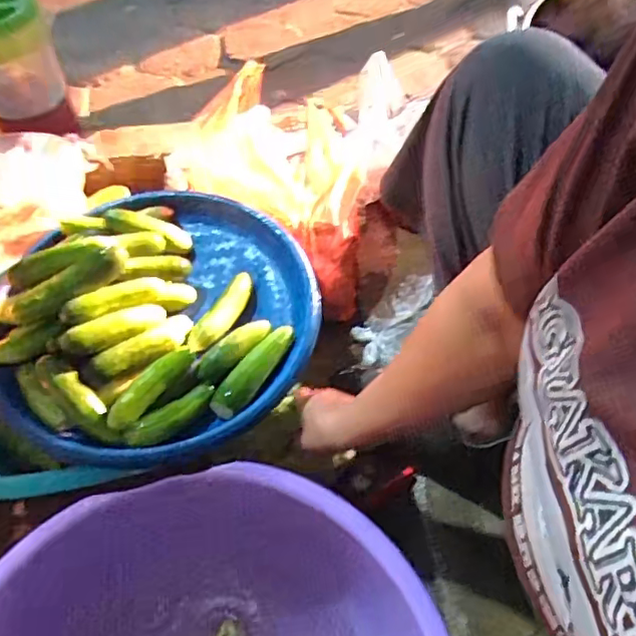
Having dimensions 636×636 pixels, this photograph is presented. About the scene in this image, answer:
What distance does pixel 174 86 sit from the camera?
1259 mm

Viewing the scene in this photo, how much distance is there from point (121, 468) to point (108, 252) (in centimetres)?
23.1

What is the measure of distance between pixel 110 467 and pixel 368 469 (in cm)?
29.9

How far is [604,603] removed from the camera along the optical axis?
216 mm

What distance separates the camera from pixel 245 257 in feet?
2.379

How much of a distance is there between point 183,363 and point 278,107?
1.919 ft

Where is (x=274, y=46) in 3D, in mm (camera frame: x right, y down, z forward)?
(-110, -687, 1433)

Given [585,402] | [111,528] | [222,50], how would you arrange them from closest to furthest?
[585,402], [111,528], [222,50]

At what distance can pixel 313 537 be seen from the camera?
0.609m

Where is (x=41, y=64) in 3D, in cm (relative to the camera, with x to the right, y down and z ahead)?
(-49.3, -45.2, 101.1)

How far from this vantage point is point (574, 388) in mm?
246

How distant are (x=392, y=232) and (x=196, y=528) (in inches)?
22.70

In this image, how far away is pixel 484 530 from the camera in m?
0.664

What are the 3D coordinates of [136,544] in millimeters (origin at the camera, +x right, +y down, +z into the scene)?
(-173, 216, 542)

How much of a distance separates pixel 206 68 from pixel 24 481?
1007mm

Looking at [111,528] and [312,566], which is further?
[312,566]

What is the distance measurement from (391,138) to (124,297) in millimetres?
551

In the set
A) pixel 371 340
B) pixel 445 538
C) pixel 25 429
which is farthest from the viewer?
pixel 371 340

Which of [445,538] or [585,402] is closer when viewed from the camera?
[585,402]

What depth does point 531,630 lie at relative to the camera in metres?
0.598

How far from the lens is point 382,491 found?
0.686 m

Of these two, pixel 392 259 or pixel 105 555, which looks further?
pixel 392 259

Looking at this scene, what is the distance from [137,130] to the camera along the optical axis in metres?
0.974
